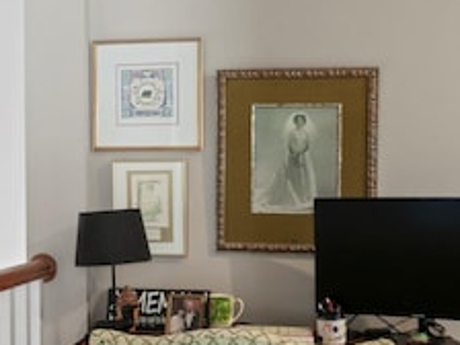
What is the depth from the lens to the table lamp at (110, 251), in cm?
248.6
